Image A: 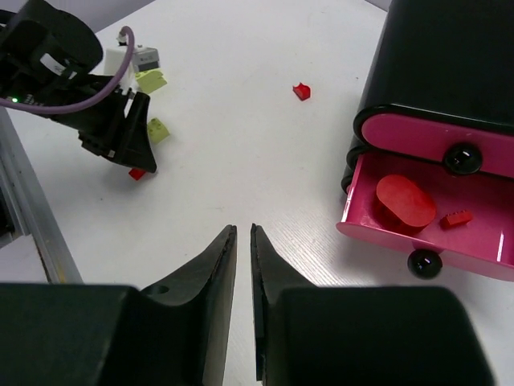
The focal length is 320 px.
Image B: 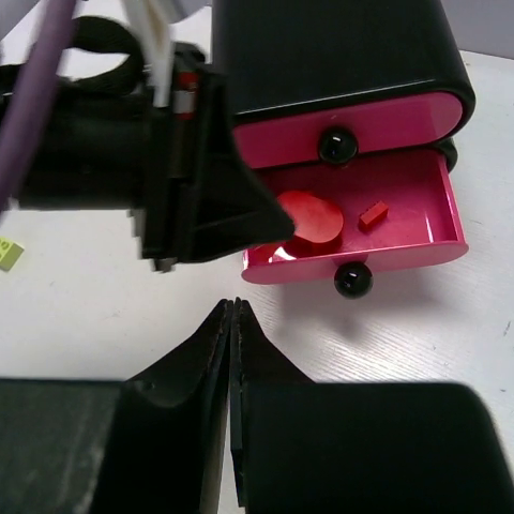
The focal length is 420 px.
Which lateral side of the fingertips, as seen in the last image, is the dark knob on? Right.
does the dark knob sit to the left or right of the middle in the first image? Right.
